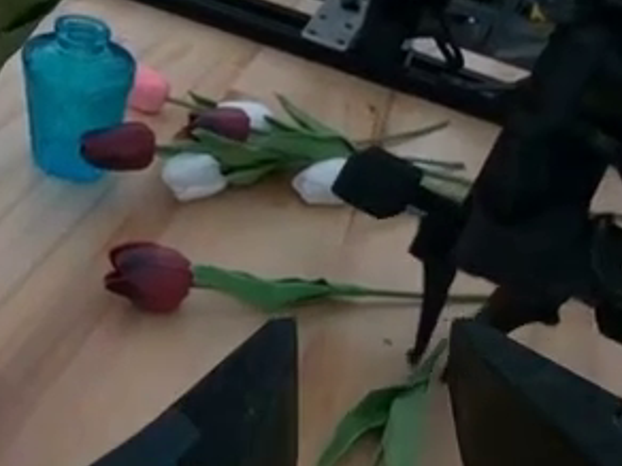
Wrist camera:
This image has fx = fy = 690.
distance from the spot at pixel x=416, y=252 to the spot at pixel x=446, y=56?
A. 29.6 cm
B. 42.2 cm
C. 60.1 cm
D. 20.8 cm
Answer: B
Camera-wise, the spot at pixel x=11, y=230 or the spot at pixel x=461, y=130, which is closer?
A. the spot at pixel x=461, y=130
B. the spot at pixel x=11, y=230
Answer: B
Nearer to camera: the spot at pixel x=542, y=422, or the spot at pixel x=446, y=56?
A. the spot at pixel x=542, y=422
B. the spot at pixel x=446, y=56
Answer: A
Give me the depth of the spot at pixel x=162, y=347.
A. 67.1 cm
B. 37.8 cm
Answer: B
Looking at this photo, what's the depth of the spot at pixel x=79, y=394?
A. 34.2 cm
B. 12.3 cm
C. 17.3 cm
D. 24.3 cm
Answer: A
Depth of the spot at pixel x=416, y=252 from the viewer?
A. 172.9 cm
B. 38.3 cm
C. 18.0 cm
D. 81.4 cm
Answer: B
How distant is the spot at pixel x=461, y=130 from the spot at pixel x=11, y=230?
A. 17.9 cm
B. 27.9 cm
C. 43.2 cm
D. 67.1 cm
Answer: C
